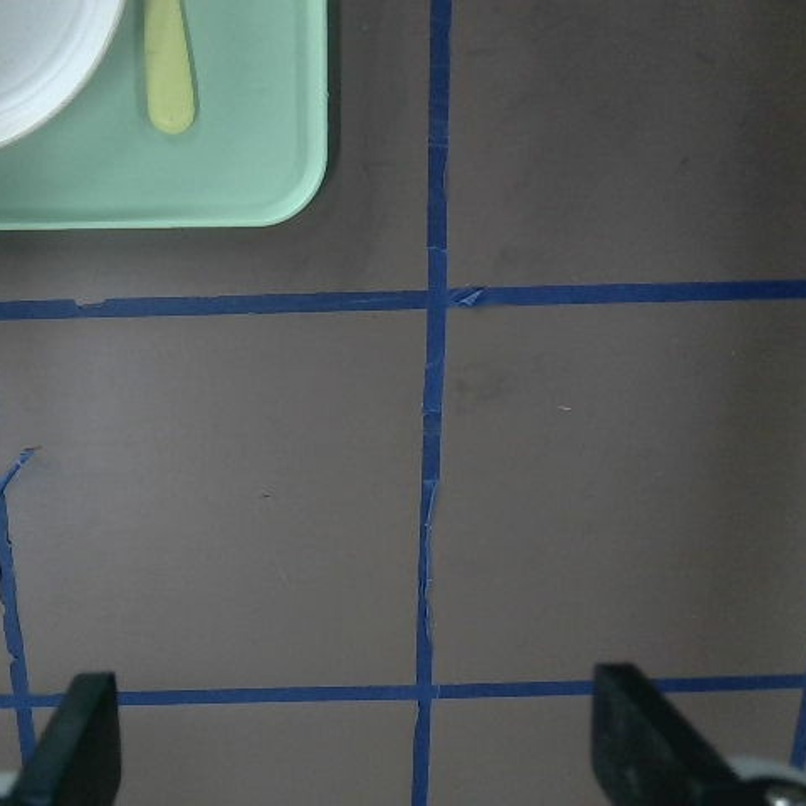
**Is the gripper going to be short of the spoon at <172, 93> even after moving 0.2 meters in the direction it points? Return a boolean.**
true

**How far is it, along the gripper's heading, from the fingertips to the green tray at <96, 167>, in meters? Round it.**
~0.24 meters

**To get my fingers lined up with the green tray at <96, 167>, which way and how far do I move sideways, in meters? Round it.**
left: 0.11 meters

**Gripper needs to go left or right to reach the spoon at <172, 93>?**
left

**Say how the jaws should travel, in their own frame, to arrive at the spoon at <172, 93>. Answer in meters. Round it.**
left: 0.07 meters, then up: 0.19 meters, then forward: 0.24 meters

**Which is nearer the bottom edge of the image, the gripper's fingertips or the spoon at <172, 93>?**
the gripper's fingertips

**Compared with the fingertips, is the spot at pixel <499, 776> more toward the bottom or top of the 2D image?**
bottom

